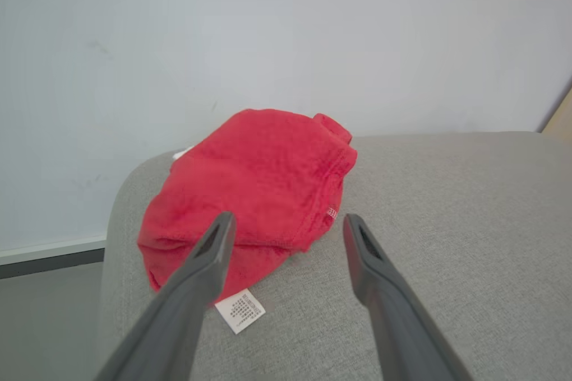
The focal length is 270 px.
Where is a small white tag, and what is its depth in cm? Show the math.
Location: (239, 308)
Edge pixels: (225, 319), (254, 298)
Size in the image = √((254 - 225)² + (319 - 298)²) = 36 px
Actual size ≈ 2.5 cm
Depth = focal length × actual size / size in the image = 270 × 2.5 / 36 = 18.8 cm
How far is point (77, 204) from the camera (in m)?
0.498
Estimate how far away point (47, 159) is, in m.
0.434
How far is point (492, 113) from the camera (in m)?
0.802
